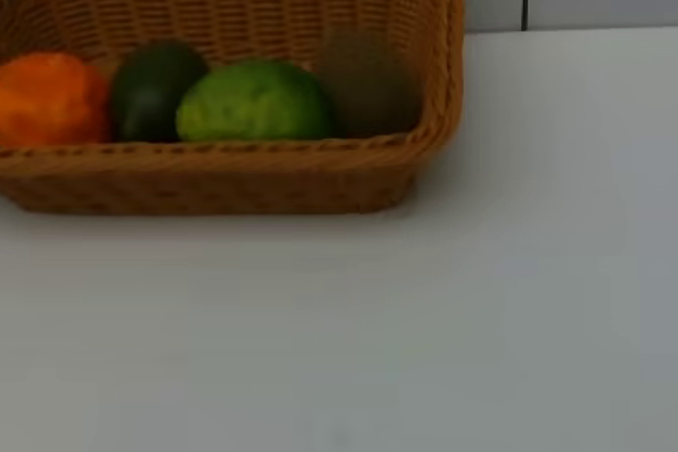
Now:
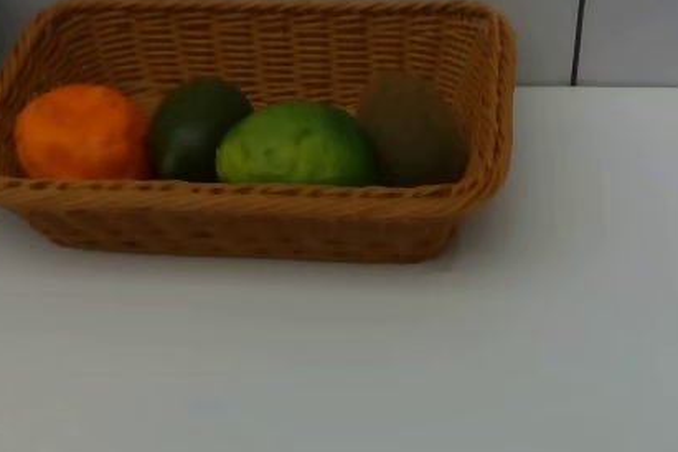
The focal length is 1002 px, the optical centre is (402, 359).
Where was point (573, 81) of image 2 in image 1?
[523, 26]
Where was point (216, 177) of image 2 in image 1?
[177, 137]
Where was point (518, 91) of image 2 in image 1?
[468, 39]
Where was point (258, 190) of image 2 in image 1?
[218, 148]
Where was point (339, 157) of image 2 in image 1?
[295, 112]
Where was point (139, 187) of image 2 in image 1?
[102, 150]
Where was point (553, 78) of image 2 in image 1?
[503, 24]
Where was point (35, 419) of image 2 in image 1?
[17, 380]
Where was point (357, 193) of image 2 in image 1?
[314, 146]
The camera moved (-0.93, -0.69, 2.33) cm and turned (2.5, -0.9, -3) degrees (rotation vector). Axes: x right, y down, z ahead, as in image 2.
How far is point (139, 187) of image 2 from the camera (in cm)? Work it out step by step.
In image 1: (102, 150)
Lens distortion: small
Without the rotation = (102, 150) rotated by (-2.5, 0.9, 3) degrees = (132, 181)
Disparity in x = 132 - 139 = -7 px, too small to triangulate
Depth by eye ≈ 50.8 cm
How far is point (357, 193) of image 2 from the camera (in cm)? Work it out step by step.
In image 1: (314, 146)
Lens distortion: small
Without the rotation = (314, 146) rotated by (-2.5, 0.9, 3) degrees = (341, 188)
Disparity in x = 341 - 357 = -16 px
Pixels from centre = 341 - 402 = -61 px
Depth = (focal length × move right - pixels from centre × move ahead) / disparity = (1002 × (-0.93) - (-61) × 2.33) / (-16) = (-931.86 - (-142.13)) / (-16) = -789.73 / (-16) = 49.4 cm
